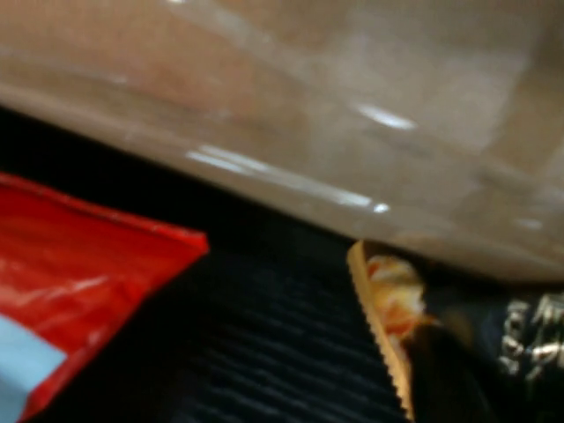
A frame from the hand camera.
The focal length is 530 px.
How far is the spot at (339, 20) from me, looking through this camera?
12.2 cm
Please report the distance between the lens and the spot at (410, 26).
12.0 cm
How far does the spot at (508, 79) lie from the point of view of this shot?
12.3 cm
